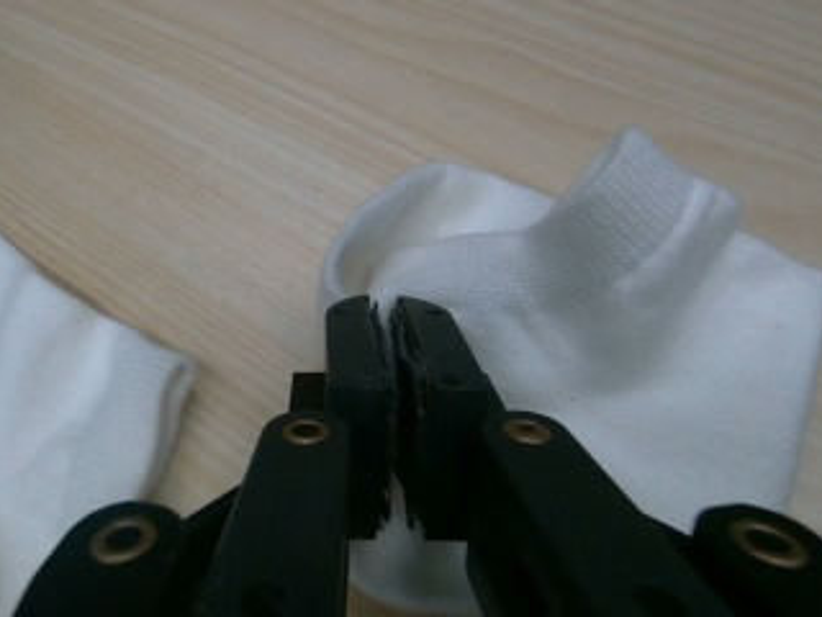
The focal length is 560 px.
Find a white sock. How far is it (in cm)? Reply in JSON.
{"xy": [640, 320], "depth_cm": 9.7}
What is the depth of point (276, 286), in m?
0.13
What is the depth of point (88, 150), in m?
0.15
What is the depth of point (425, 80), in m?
0.15
